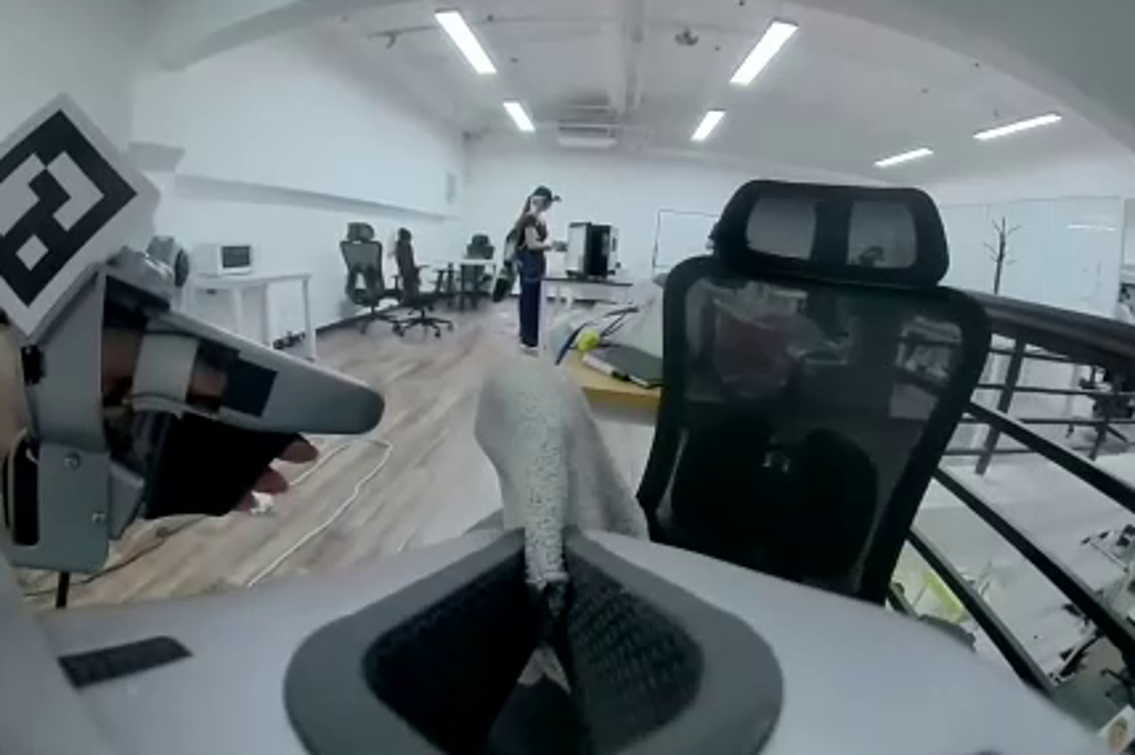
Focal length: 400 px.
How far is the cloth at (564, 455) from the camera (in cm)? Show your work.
Real size ≈ 3.5 cm
Opposite edges: (498, 485), (602, 439)
Apparent size = sqrt((602 - 498)^2 + (485 - 439)^2) = 114 px
Distance = focal length * real size / apparent size = 400 * 3.5 / 114 = 12.3 cm
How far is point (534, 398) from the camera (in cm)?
12.7
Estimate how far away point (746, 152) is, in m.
5.227
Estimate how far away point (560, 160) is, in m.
5.432
